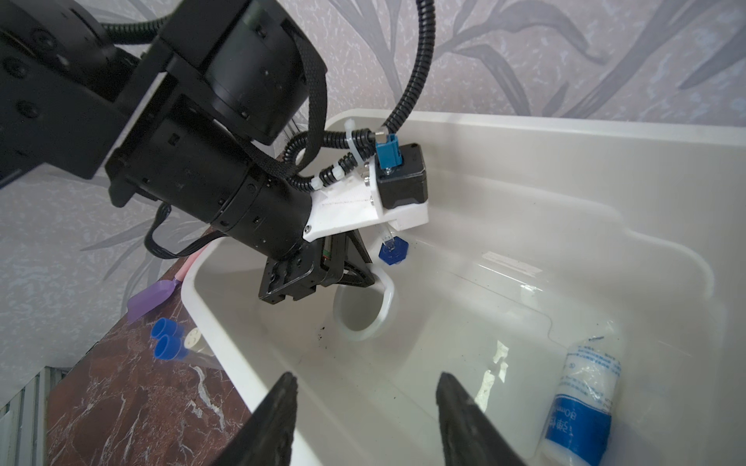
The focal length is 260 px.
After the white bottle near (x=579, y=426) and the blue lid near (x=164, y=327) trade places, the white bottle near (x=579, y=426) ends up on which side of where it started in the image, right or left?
Left.

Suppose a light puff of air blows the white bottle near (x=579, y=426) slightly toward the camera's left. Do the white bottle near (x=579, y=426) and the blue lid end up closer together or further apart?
Closer together.

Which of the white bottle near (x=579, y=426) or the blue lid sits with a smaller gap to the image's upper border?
The blue lid.

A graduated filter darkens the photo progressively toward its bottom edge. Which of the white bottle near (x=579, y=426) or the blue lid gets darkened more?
The white bottle.

